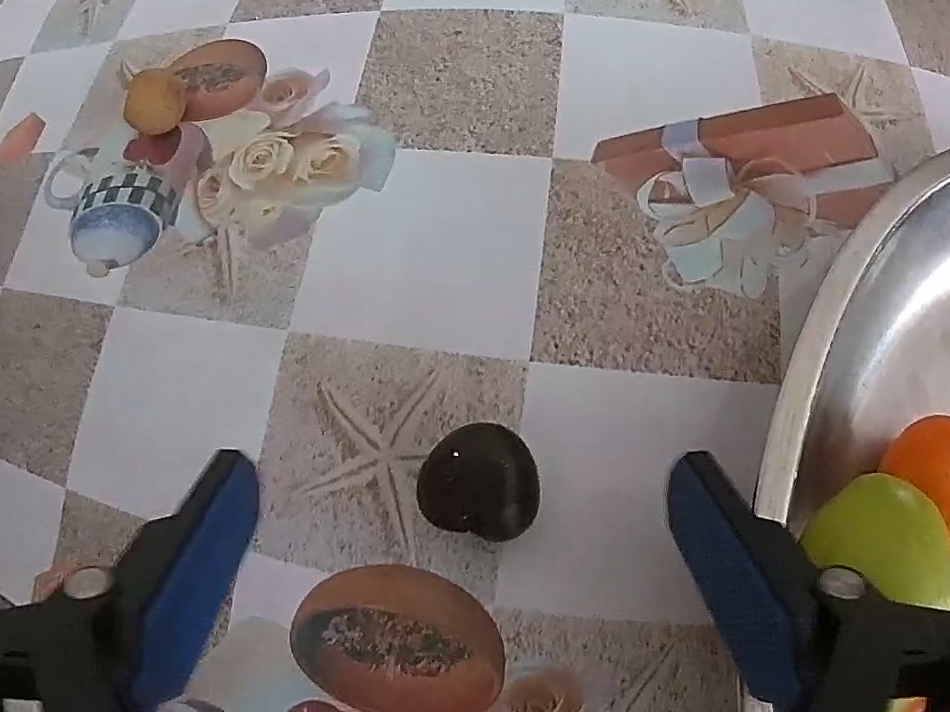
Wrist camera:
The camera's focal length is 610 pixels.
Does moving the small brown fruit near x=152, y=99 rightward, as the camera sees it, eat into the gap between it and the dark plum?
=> Yes.
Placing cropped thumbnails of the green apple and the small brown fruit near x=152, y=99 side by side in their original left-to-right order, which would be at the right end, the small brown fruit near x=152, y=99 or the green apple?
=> The green apple.
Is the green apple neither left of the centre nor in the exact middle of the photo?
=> Yes.
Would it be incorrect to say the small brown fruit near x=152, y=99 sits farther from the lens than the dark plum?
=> No.
